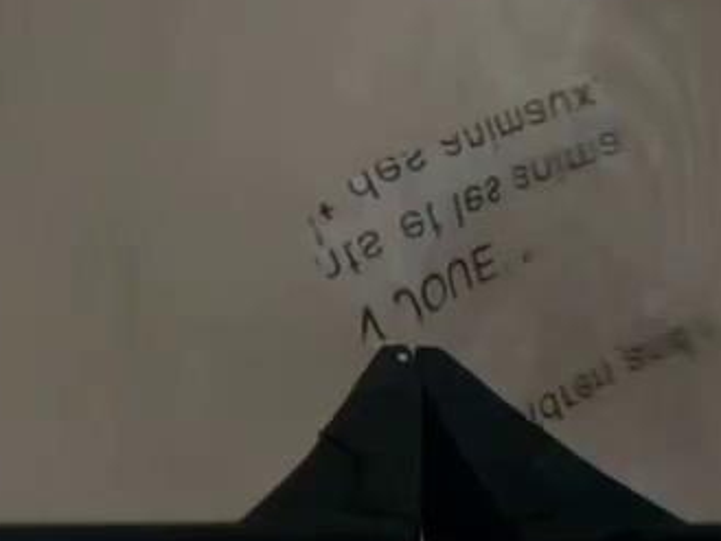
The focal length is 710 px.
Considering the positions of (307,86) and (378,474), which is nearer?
(378,474)

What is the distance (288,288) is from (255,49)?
5.2 cm

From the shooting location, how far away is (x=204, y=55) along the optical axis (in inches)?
5.98

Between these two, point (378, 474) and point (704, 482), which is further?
point (704, 482)

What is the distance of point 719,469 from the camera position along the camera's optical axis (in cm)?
14.2

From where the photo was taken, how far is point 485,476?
0.224ft

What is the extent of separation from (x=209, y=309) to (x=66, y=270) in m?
0.033

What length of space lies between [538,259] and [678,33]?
0.175 feet

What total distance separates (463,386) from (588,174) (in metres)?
0.071

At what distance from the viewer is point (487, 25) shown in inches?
5.74

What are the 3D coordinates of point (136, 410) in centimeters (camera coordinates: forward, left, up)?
(15.4, 4.8, -3.0)

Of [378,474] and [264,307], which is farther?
[264,307]

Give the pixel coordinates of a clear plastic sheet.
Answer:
(494,220)

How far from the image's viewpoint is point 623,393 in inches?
5.68

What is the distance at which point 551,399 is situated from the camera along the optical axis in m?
0.146

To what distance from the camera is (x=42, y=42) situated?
0.155m

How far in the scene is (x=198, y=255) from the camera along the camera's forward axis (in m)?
0.152

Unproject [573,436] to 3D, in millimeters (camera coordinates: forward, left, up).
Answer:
(146, -44, -34)
